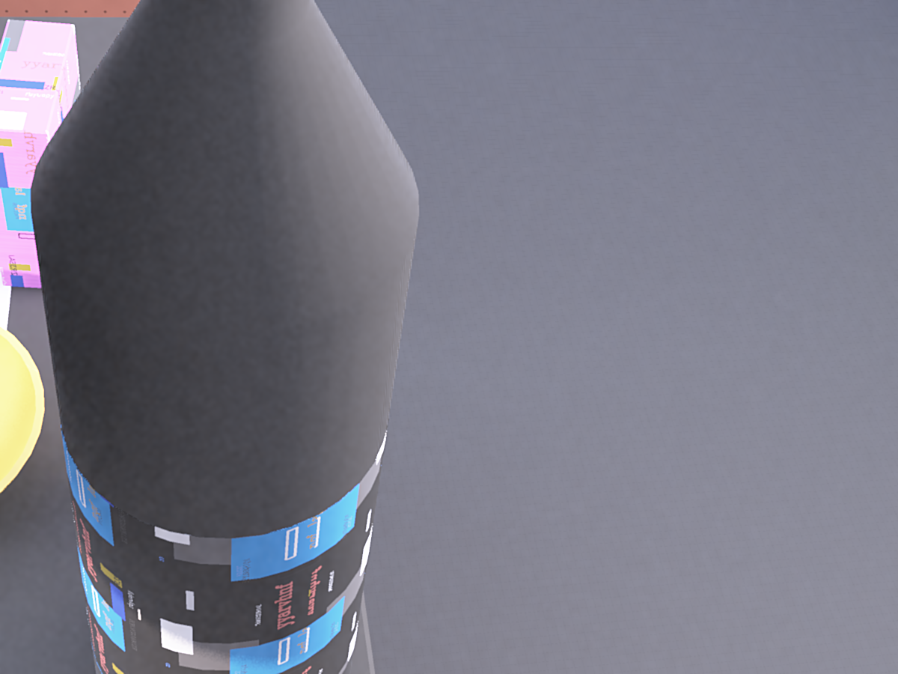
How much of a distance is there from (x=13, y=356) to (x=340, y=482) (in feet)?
0.79

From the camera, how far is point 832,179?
1.77m

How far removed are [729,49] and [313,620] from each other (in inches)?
65.98

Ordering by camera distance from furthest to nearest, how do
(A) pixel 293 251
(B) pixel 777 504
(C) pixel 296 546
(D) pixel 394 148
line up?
(B) pixel 777 504
(C) pixel 296 546
(D) pixel 394 148
(A) pixel 293 251

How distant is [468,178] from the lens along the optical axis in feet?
5.53

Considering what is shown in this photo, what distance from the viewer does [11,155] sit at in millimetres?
535

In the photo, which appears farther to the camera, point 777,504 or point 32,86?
point 777,504

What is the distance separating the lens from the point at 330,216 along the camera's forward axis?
0.937ft

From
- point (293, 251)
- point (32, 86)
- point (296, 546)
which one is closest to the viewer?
point (293, 251)

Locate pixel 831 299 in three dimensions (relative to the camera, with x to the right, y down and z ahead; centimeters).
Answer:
(45.5, -4.4, 162.4)

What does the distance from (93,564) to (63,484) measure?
0.515 ft

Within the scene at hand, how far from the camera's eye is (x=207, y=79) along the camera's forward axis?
0.27m

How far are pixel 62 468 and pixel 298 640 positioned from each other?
0.18 metres

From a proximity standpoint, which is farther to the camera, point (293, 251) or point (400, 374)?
point (400, 374)

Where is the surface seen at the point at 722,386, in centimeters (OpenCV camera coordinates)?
(30.3, 5.5, 151.1)

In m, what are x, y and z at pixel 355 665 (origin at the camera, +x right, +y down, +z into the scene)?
(-0.034, 0.119, 0.494)

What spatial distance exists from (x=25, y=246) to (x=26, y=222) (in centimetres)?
1.4

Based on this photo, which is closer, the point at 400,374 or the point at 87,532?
the point at 87,532

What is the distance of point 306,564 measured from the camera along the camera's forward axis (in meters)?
0.37

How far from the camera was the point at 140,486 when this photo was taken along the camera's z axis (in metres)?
0.33

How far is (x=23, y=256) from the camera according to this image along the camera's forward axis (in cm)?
57.7

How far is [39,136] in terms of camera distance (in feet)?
1.74

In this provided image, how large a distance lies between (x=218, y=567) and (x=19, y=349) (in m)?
0.22
